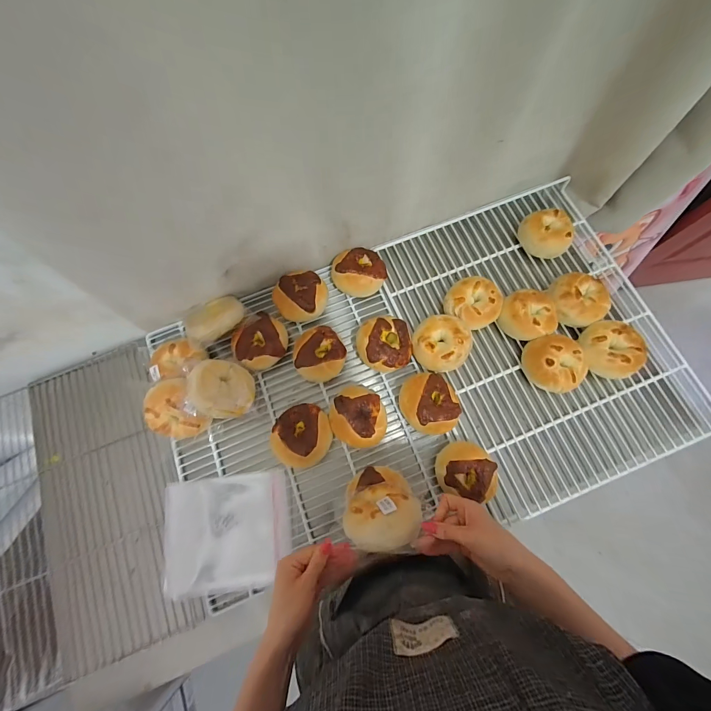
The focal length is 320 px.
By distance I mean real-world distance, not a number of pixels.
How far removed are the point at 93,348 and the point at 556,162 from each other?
1008 millimetres

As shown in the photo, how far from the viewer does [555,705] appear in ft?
0.661

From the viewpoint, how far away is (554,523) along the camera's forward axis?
4.055 feet

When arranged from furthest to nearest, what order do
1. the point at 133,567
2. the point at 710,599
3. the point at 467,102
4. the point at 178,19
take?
the point at 710,599
the point at 133,567
the point at 467,102
the point at 178,19

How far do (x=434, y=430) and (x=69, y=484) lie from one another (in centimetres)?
66.5

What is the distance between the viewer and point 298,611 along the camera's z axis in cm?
35.7

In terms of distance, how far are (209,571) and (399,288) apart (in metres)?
0.626

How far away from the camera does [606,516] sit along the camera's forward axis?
3.952 ft

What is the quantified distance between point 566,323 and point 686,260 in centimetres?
126.1

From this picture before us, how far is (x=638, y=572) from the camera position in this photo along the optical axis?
1136 millimetres

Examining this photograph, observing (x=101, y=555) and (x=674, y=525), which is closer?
(x=101, y=555)

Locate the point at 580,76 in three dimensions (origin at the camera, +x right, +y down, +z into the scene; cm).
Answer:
(35.6, -44.2, 49.9)

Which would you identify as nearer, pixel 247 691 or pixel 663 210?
pixel 247 691

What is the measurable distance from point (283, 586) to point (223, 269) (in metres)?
0.474

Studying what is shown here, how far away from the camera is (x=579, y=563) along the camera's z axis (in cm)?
117.1

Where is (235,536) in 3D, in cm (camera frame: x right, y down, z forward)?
(-20.7, 31.4, 54.6)

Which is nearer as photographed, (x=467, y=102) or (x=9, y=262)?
(x=9, y=262)

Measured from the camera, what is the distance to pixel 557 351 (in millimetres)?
575

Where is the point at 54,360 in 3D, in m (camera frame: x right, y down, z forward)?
(-0.593, 0.010, 0.620)

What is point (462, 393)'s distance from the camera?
61.2 cm

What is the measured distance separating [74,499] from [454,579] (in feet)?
2.140

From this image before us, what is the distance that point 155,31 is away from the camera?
11.95 inches

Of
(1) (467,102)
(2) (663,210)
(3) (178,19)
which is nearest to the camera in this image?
(3) (178,19)
